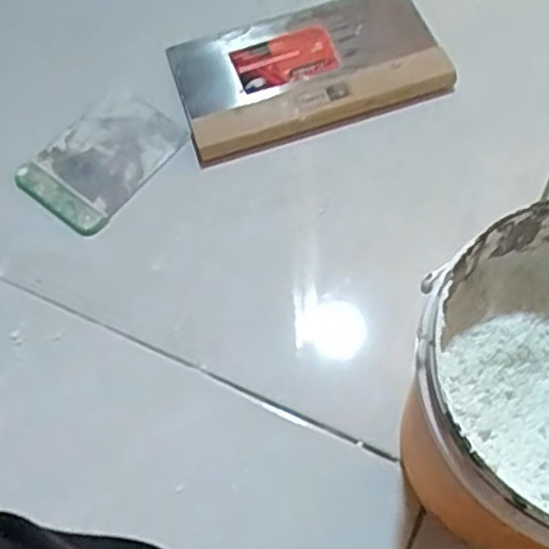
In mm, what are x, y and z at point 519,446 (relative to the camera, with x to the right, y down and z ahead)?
(117, 83, 341)

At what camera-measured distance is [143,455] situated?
0.453m

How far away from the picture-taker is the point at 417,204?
518 millimetres

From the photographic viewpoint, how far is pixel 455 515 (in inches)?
16.19

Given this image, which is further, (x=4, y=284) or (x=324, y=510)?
(x=4, y=284)

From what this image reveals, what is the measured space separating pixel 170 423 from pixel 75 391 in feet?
0.221

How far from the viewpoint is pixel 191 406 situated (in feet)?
1.517

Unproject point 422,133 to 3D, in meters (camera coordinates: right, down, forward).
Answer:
(0.108, -0.103, 0.529)

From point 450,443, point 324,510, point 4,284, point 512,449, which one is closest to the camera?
point 450,443

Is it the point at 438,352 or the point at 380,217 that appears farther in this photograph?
the point at 380,217

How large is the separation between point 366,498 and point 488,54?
335 millimetres

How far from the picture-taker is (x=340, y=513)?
1.406ft

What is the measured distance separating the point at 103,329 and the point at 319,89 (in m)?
0.234

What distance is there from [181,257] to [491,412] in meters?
0.251

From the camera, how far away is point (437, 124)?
1.747 feet

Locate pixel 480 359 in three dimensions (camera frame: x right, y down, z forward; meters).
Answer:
(0.100, 0.041, 0.346)

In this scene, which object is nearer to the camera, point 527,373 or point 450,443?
point 450,443

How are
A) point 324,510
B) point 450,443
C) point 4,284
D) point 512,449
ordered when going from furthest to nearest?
point 4,284
point 324,510
point 512,449
point 450,443

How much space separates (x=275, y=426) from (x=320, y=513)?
59 millimetres

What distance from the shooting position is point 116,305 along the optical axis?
0.495 meters

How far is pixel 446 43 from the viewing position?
544mm

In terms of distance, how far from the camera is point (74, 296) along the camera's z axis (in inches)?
19.62

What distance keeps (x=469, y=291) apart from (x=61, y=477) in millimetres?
275
